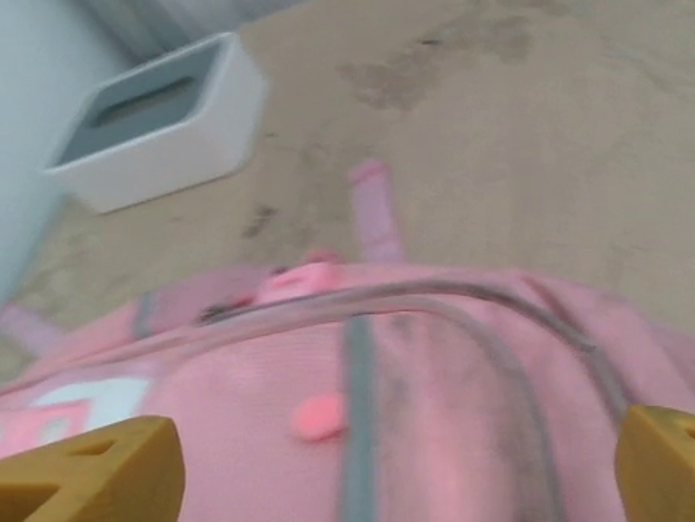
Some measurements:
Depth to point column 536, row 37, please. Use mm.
417 mm
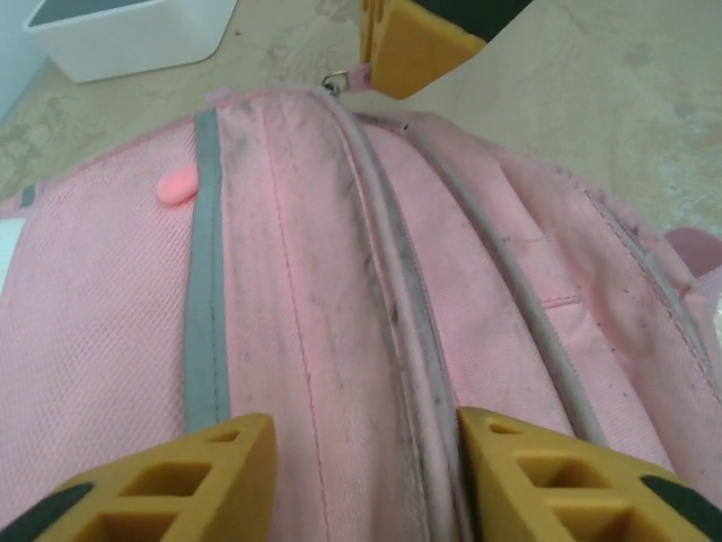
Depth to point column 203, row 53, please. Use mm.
413 mm
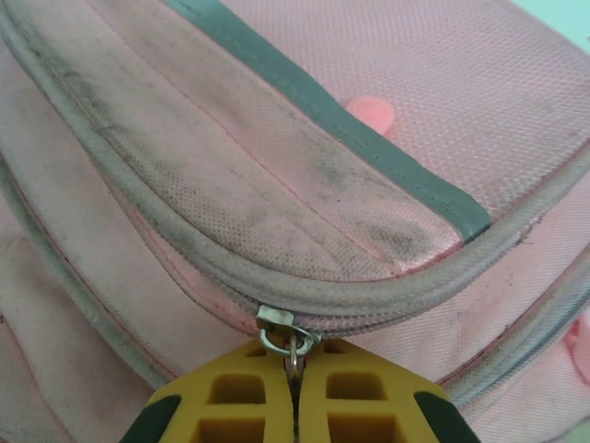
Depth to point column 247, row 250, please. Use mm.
83 mm
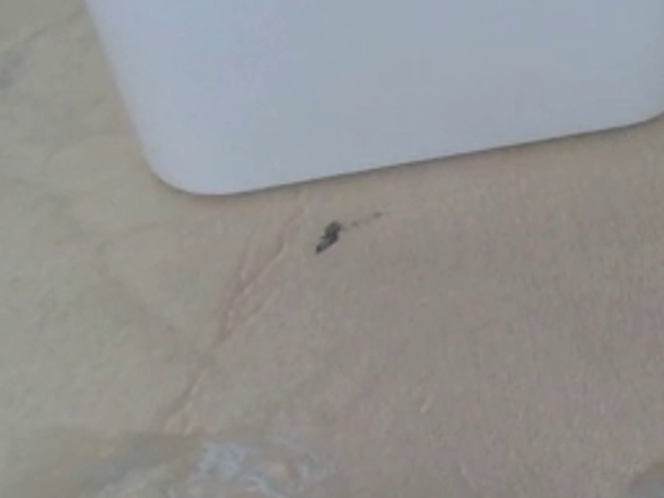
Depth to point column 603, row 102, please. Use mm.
214 mm
